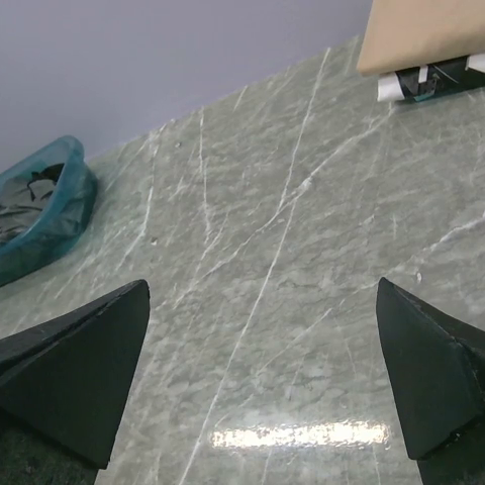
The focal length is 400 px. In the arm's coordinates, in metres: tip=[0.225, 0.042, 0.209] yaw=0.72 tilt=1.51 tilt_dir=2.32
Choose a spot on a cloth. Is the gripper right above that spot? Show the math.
Cloth: at (411, 32)
Going straight down, the gripper lands at: (405, 407)
Error right in the image: about 0.090 m
Error up in the image: about 0.350 m
Image right, in the arm's axes = (cos(yaw), sin(yaw)) = (cos(0.72), sin(0.72)) = (0.752, 0.659)
Image up, in the arm's axes = (-sin(yaw), cos(yaw)) = (-0.659, 0.752)
Move = error right * image right + error up * image up = 0.090 * (0.752, 0.659) + 0.350 * (-0.659, 0.752) = (-0.163, 0.323) m
Target = tip + move = (0.225, 0.042) + (-0.163, 0.323) = (0.062, 0.365) m
Distance to move = sqrt((-0.163)^2 + 0.323^2) = 0.362 m
Lined up (within 0.02 m)? 0.362 >= 0.02, so no
